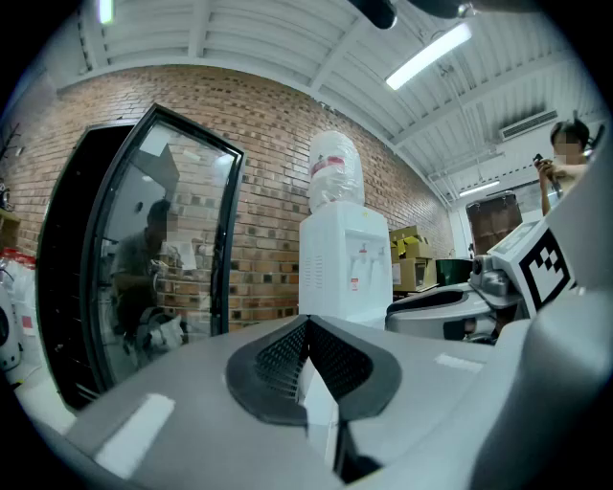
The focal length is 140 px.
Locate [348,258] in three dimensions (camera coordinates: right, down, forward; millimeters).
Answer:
(139, 49, 472)

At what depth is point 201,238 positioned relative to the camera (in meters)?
0.36

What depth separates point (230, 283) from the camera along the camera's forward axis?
24.68 inches

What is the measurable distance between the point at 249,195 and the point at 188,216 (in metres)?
0.45

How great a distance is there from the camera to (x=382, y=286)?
1.737 ft

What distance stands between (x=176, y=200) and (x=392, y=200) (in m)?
1.90

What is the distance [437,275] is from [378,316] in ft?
3.88

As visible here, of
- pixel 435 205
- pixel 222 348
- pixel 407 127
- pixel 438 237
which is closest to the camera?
pixel 222 348

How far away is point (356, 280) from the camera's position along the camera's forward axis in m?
0.48

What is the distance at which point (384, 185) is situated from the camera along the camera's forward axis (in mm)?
1526

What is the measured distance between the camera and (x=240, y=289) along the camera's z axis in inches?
25.36

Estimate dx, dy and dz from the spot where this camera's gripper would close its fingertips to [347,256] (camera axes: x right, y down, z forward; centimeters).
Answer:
(12.7, -1.1, 36.0)

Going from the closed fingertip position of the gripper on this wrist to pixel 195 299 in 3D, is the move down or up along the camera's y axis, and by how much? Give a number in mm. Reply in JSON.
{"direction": "down", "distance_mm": 97}

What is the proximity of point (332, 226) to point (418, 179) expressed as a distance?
3274 mm

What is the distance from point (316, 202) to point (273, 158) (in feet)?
1.74

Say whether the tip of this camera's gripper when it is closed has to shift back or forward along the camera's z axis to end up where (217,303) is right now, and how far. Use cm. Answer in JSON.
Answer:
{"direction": "forward", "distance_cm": 23.8}

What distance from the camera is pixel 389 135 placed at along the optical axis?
2.14 m

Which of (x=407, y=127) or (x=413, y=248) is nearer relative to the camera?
(x=413, y=248)

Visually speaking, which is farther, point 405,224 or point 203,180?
point 405,224

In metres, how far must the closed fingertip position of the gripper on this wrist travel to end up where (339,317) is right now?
0.33

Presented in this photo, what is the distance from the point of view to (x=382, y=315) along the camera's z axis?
0.46 m

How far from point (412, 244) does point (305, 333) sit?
109.7 centimetres

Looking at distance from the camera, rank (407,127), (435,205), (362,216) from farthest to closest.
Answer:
(435,205) > (407,127) > (362,216)

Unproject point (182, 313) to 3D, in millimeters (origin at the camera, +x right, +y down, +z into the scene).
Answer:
(-332, 185, 294)

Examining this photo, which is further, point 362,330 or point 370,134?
point 370,134

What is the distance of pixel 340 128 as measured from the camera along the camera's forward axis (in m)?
1.35

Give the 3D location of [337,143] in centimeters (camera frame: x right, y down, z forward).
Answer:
(15.1, -49.3, 61.0)
